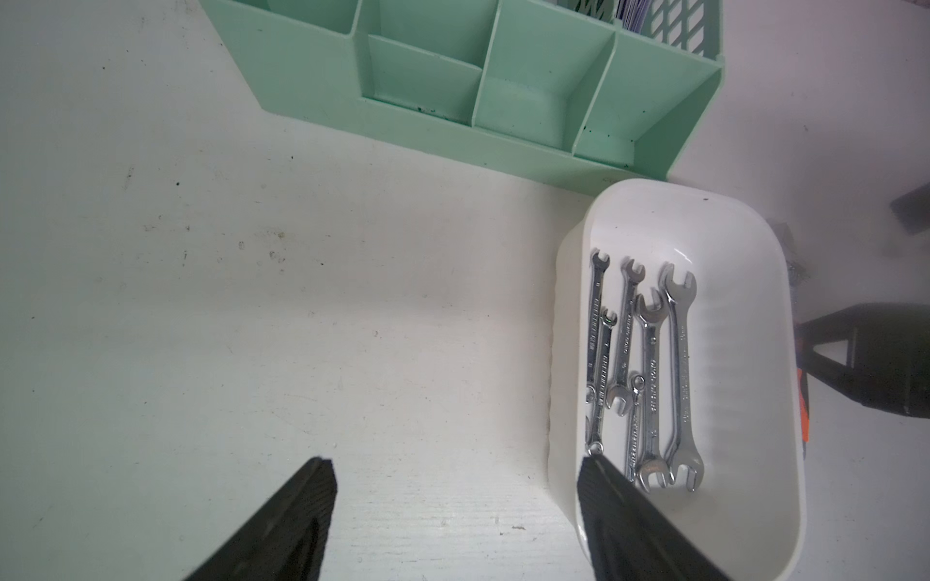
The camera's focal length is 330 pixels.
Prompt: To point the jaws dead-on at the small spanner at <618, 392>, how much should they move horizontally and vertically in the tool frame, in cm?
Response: 13.0cm to the right, then 10.6cm down.

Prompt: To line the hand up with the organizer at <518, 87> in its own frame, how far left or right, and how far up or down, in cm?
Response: 4.8cm to the right, then 10.4cm up.

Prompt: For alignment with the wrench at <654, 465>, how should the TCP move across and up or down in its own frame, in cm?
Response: 15.7cm to the right, then 15.2cm down.

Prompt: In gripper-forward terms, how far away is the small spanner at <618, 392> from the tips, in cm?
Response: Roughly 14.0cm.

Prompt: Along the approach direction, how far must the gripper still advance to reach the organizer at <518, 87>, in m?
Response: Roughly 0.249m.

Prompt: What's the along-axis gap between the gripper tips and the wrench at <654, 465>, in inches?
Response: Roughly 4.4in.

